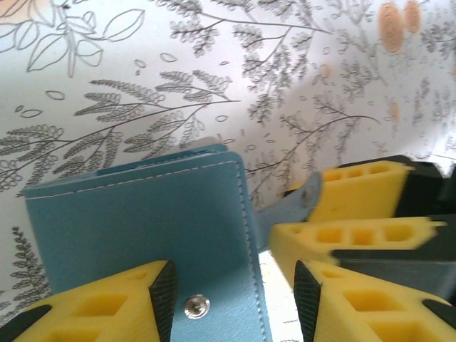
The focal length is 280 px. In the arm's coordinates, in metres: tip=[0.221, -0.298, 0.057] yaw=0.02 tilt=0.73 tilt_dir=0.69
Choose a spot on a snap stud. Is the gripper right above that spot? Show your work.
Snap stud: at (197, 306)
Where the gripper would land: (218, 263)
Error right in the picture: about -0.006 m
Error up in the picture: about -0.017 m
Picture right, in the arm's axes = (cos(yaw), sin(yaw)) = (cos(0.02), sin(0.02)) = (1.000, 0.020)
Picture up, in the arm's axes = (-sin(yaw), cos(yaw)) = (-0.020, 1.000)
Move = error right * picture right + error up * picture up = -0.006 * (1.000, 0.020) + (-0.017) * (-0.020, 1.000) = (-0.006, -0.017) m
Goal = tip + move = (0.221, -0.298) + (-0.006, -0.017) = (0.215, -0.315) m
Distance to move = sqrt((-0.006)^2 + (-0.017)^2) = 0.018 m
Lined up (within 0.02 m)? 0.018 < 0.02, so yes
